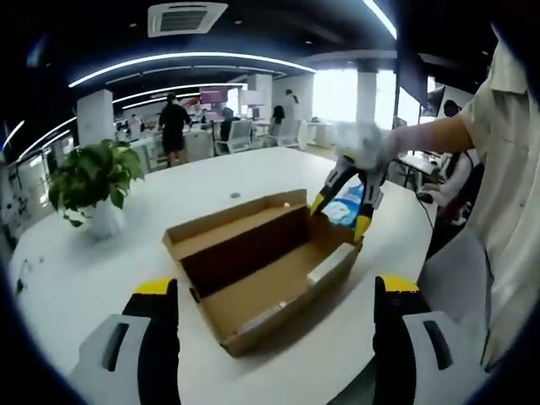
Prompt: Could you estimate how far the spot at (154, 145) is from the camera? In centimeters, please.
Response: 237.1 centimeters

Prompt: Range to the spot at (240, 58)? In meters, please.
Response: 3.771 meters

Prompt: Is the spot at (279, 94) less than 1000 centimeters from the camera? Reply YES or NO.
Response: YES

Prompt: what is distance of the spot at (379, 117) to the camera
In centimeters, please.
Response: 383.6 centimeters

